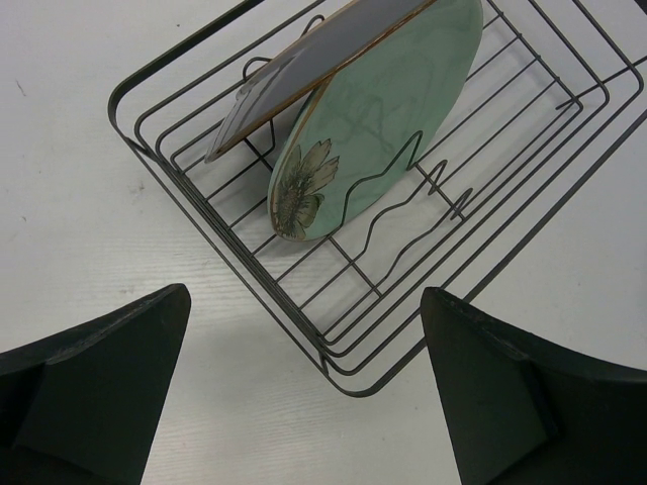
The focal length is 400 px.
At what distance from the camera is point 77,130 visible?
1.129 ft

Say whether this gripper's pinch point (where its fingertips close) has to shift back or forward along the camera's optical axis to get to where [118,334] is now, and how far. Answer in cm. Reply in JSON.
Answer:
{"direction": "back", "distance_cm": 5.1}

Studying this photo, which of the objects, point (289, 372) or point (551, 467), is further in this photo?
point (289, 372)

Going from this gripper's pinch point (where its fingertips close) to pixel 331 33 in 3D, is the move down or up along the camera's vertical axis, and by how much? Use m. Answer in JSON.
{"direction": "up", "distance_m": 0.125}

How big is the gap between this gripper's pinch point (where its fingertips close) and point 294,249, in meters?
0.207

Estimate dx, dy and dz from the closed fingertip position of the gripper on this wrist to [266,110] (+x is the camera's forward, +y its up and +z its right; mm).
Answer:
(50, 87, -21)

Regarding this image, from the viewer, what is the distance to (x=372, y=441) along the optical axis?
34.6 cm

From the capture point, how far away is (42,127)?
34.0 centimetres

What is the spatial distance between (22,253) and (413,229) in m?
0.341

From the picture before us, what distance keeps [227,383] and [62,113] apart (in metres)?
0.277

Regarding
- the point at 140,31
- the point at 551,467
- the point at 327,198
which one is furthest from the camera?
the point at 140,31

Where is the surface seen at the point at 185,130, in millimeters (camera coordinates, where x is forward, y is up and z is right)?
(359, 108, -122)

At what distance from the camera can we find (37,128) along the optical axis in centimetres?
33.9

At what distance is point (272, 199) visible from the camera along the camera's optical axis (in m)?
0.237

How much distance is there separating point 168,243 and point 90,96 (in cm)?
15.1

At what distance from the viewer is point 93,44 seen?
35.6 cm

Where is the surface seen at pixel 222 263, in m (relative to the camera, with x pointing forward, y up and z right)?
(0.348, -0.012, -0.085)

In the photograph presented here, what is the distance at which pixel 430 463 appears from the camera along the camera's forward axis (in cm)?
35.2

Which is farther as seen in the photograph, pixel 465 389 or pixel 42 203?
pixel 42 203

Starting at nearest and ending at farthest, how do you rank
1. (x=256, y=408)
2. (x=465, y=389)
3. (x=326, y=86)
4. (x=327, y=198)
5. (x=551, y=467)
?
(x=551, y=467) < (x=465, y=389) < (x=326, y=86) < (x=327, y=198) < (x=256, y=408)

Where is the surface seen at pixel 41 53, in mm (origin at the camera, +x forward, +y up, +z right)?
(348, 175, -247)

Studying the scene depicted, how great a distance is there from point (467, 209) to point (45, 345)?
372mm

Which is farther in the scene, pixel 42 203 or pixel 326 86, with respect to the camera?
pixel 42 203

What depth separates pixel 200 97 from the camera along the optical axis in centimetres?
36.5

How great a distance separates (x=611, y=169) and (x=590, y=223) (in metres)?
0.070

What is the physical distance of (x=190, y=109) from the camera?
0.362m

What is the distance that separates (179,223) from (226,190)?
0.167 ft
